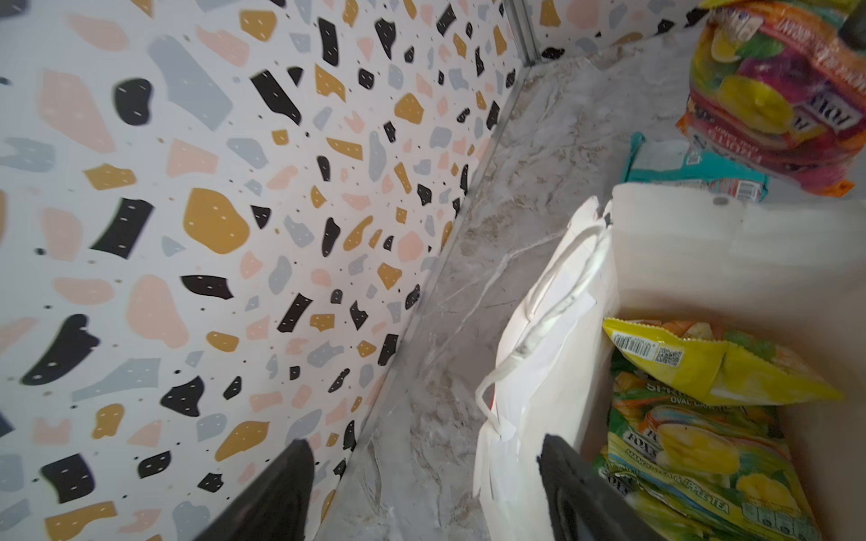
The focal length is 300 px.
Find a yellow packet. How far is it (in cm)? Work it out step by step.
Location: (726, 367)
Edge pixels: (712, 405), (731, 329)
Size in the image = √((731 − 712)² + (405 − 329)²) = 78 px
Physical size ≈ 5.8 cm
Depth = focal length × physical size ÷ size in the image = 300 × 5.8 ÷ 78 = 22.3 cm
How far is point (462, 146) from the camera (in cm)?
59.4
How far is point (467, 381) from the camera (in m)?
0.447
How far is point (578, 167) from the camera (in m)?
0.495
